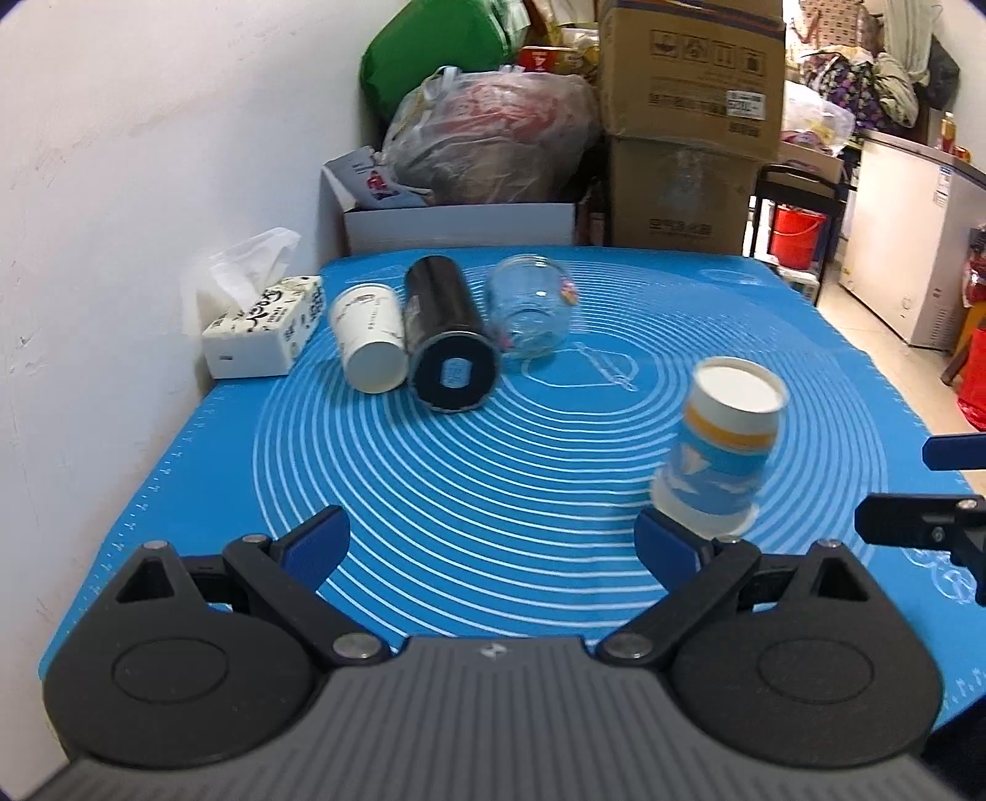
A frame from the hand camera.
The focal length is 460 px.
camera to the tissue box located at column 254, row 343 distance pls Answer: Roughly 37.2 cm
Can you estimate how wide the white paper cup located at column 364, row 315 actually is? Answer: Roughly 5.3 cm
Range to the white paper cup located at column 364, row 315? Answer: Roughly 35.5 cm
